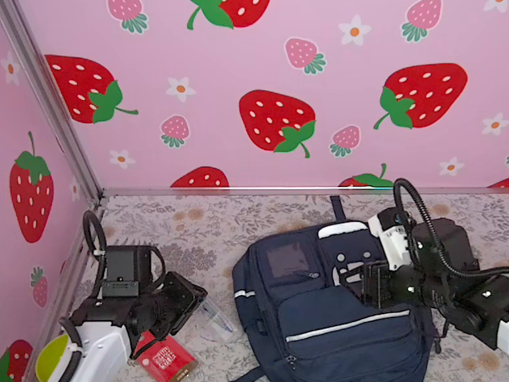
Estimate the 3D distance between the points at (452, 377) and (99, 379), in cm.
65.7
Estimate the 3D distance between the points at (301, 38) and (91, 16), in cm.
41.2
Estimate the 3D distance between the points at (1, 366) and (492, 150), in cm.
115.9
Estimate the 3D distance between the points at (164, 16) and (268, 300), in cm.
59.1
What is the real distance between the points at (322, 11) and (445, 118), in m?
0.386
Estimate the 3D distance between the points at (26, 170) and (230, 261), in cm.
45.6
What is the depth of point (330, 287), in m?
0.966
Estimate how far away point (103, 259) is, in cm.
66.6
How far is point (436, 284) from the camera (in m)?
0.653
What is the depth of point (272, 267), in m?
1.039
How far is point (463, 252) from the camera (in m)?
0.616
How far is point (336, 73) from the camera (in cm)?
103.4
